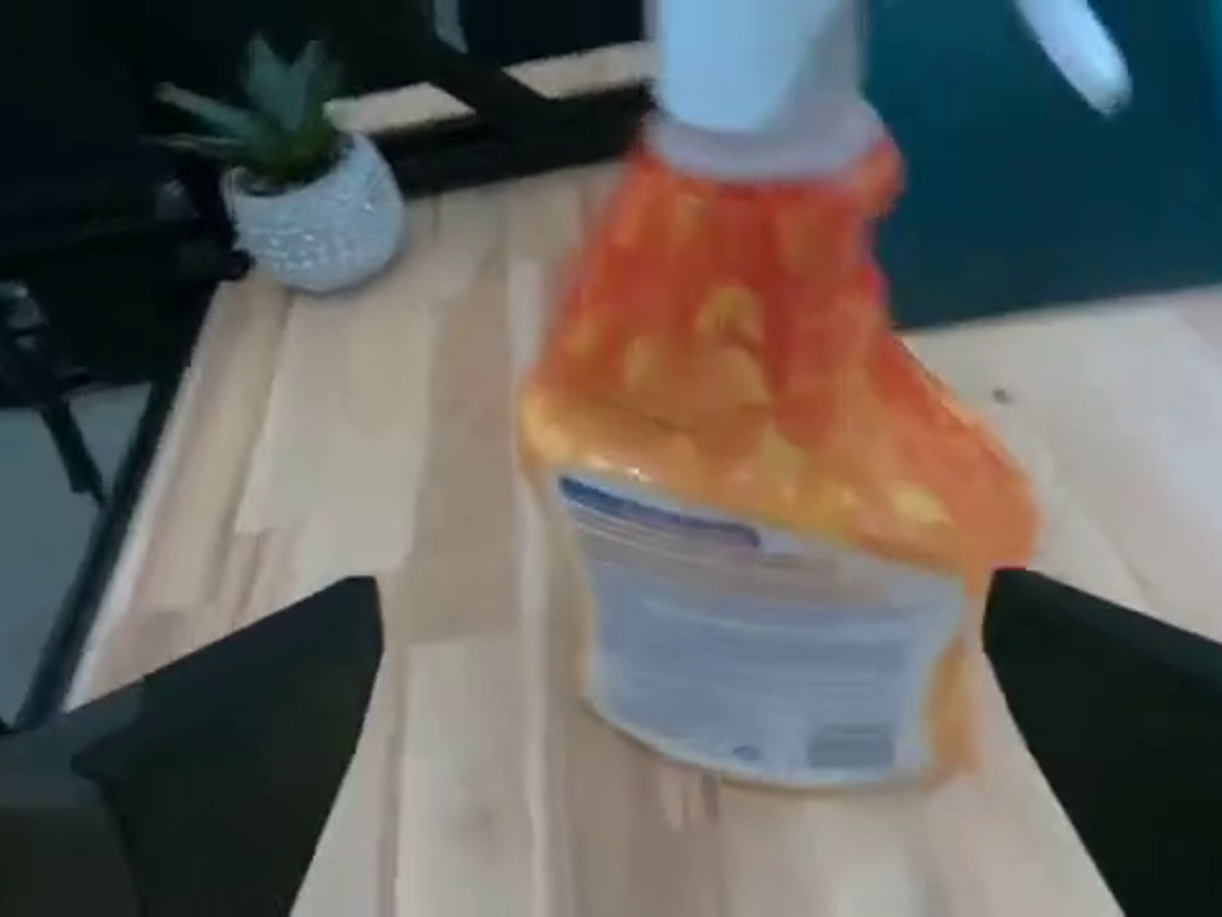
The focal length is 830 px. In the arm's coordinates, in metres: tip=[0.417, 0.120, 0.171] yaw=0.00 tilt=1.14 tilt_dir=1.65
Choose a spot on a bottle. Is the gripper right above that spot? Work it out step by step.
Bottle: pixel (787, 497)
Spot straight below the gripper: below the image
Offset right in the image: about 0.022 m
Offset up in the image: about 0.059 m
Image right, in the arm's axes = (cos(yaw), sin(yaw)) = (cos(0.00), sin(0.00)) = (1.000, 0.000)
Image up, in the arm's axes = (-sin(yaw), cos(yaw)) = (0.000, 1.000)
Move = offset right * image right + offset up * image up = 0.022 * (1.000, 0.000) + 0.059 * (0.000, 1.000) = (0.022, 0.059) m
Goal = tip + move = (0.417, 0.120) + (0.022, 0.059) = (0.439, 0.179) m
Length of the move = sqrt(0.022^2 + 0.059^2) = 0.063 m
Lined up (within 0.02 m)? 0.063 >= 0.02, so no
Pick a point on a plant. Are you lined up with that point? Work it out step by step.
Plant: pixel (273, 138)
Spot straight below the gripper: below the image
Offset right in the image: about -0.202 m
Offset up in the image: about 0.370 m
Image right, in the arm's axes = (cos(yaw), sin(yaw)) = (cos(0.00), sin(0.00)) = (1.000, 0.000)
Image up, in the arm's axes = (-sin(yaw), cos(yaw)) = (0.000, 1.000)
Move = offset right * image right + offset up * image up = -0.202 * (1.000, 0.000) + 0.370 * (0.000, 1.000) = (-0.202, 0.370) m
Goal = tip + move = (0.417, 0.120) + (-0.202, 0.370) = (0.215, 0.490) m
Length of the move = sqrt((-0.202)^2 + 0.370^2) = 0.422 m
Lined up (within 0.02 m)? 0.422 >= 0.02, so no
